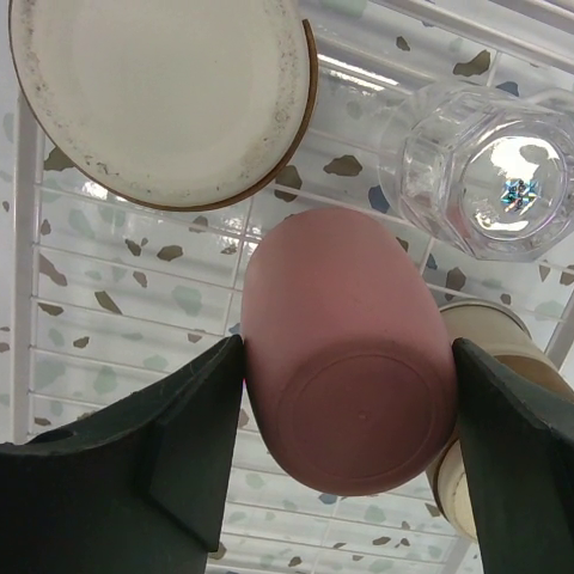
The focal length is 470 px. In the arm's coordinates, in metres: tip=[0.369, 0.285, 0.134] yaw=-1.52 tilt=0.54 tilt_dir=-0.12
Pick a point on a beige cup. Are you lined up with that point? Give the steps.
Beige cup: pixel (488, 323)
Going straight down, the gripper lands at: (348, 350)
Error right in the image ≈ 0.069 m
Error up in the image ≈ -0.018 m (measured parallel to the ground, though from here the point appears above the landing spot)
Image right, in the arm's axes = (cos(yaw), sin(yaw)) = (cos(-1.52), sin(-1.52)) = (0.051, -0.999)
Image up, in the arm's axes = (-sin(yaw), cos(yaw)) = (0.999, 0.051)
Move = error right × image right + error up × image up = 0.069 × (0.051, -0.999) + (-0.018) × (0.999, 0.051) = (-0.014, -0.070) m
New position = tip + move = (0.369, 0.285) + (-0.014, -0.070) = (0.355, 0.215) m
Distance to move = √((-0.014)² + (-0.070)²) = 0.071 m
Lined up (within 0.02 m)? 0.071 ≥ 0.02, so no
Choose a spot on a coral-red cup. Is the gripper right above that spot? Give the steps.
Coral-red cup: pixel (352, 388)
Going straight down, the gripper lands at: (348, 350)
Error right in the image ≈ -0.003 m
Error up in the image ≈ 0.007 m (measured parallel to the ground, though from here the point appears below the landing spot)
Image right, in the arm's axes = (cos(yaw), sin(yaw)) = (cos(-1.52), sin(-1.52)) = (0.051, -0.999)
Image up, in the arm's axes = (-sin(yaw), cos(yaw)) = (0.999, 0.051)
Move = error right × image right + error up × image up = -0.003 × (0.051, -0.999) + 0.007 × (0.999, 0.051) = (0.007, 0.003) m
New position = tip + move = (0.369, 0.285) + (0.007, 0.003) = (0.376, 0.288) m
Distance to move = √(0.007² + 0.003²) = 0.008 m
Lined up (within 0.02 m)? 0.008 < 0.02, so yes
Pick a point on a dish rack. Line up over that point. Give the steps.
Dish rack: pixel (129, 287)
Going straight down, the gripper lands at: (348, 350)
Error right in the image ≈ -0.110 m
Error up in the image ≈ -0.016 m (measured parallel to the ground, though from here the point appears above the landing spot)
Image right, in the arm's axes = (cos(yaw), sin(yaw)) = (cos(-1.52), sin(-1.52)) = (0.051, -0.999)
Image up, in the arm's axes = (-sin(yaw), cos(yaw)) = (0.999, 0.051)
Move = error right × image right + error up × image up = -0.110 × (0.051, -0.999) + (-0.016) × (0.999, 0.051) = (-0.022, 0.109) m
New position = tip + move = (0.369, 0.285) + (-0.022, 0.109) = (0.347, 0.394) m
Distance to move = √((-0.022)² + 0.109²) = 0.111 m
Lined up before moving (within 0.02 m)? 0.111 ≥ 0.02, so no
